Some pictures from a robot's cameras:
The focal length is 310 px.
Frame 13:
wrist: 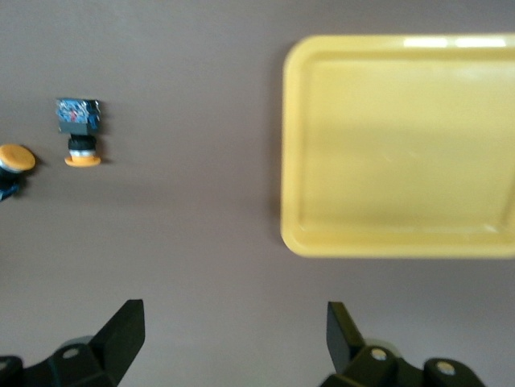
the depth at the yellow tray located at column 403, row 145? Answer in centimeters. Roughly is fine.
39 cm
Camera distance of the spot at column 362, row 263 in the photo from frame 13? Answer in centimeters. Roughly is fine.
45 cm
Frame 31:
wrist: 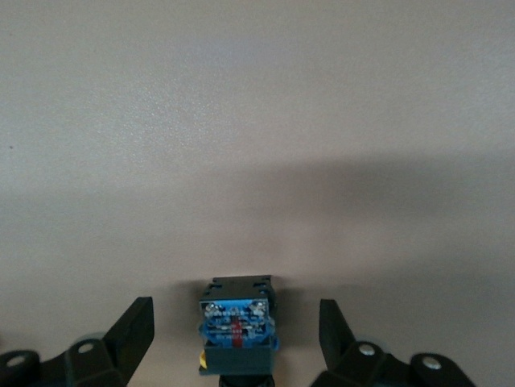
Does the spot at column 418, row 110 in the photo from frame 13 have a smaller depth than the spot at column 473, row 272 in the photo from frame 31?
no
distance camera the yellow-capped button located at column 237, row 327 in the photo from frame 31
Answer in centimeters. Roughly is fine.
14 cm
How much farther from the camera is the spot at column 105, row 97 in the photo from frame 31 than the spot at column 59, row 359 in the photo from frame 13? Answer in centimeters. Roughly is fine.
6 cm
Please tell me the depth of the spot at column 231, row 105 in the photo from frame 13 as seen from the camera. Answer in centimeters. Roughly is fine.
37 cm
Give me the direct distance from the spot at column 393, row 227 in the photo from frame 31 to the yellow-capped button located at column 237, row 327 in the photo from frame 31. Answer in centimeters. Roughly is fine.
9 cm
